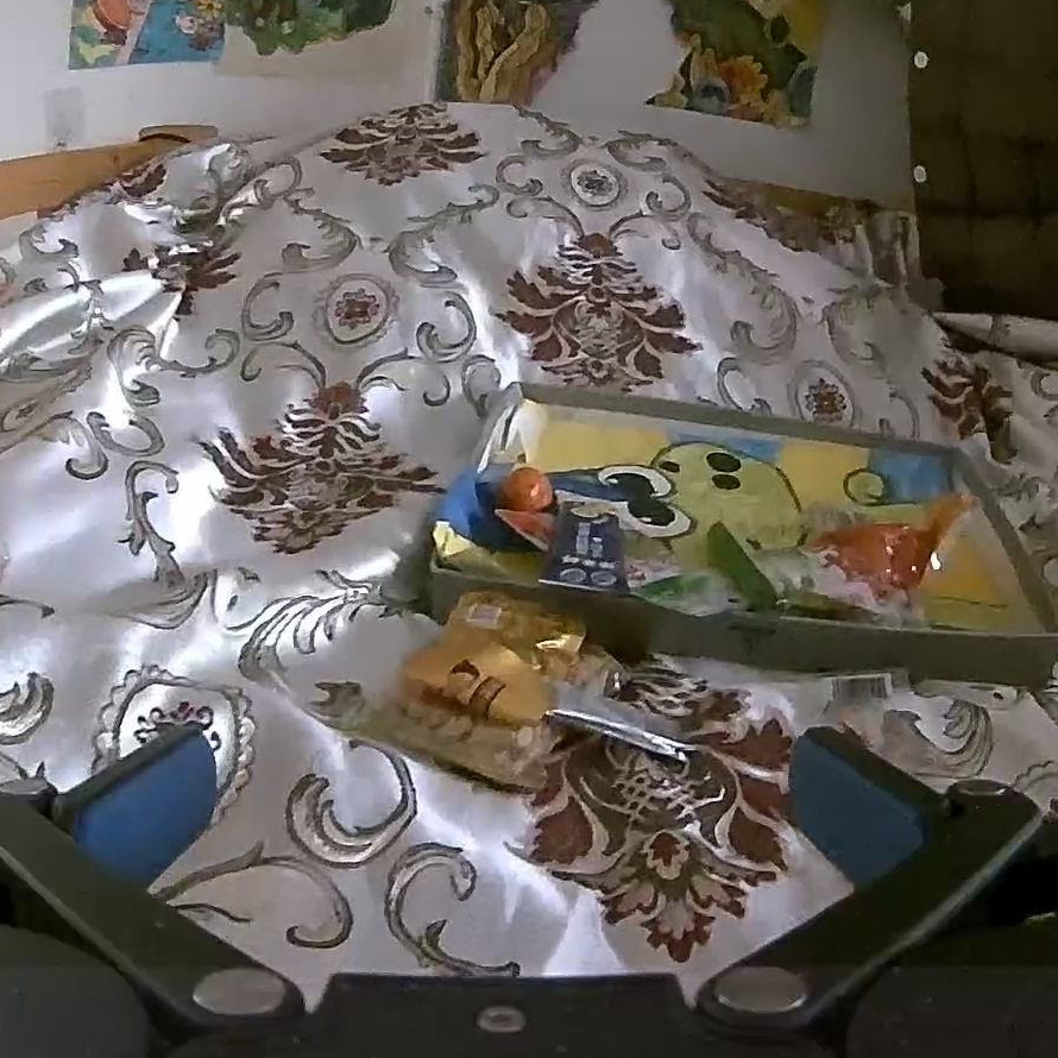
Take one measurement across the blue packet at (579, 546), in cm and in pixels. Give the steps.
Actual span ≈ 4.0 cm
Opposite edges: (552, 542), (625, 553)
Span in the image = √((625 − 552)² + (553 − 542)²) = 74 px
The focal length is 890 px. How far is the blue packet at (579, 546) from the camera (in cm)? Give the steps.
Depth = focal length × actual span ÷ span in the image = 890 × 4.0 ÷ 74 = 48.1 cm
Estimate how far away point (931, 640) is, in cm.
42.3
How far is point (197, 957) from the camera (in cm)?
6.2
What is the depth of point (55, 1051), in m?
0.048
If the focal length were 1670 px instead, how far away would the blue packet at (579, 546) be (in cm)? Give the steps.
Depth = focal length × actual span ÷ span in the image = 1670 × 4.0 ÷ 74 = 90.3 cm
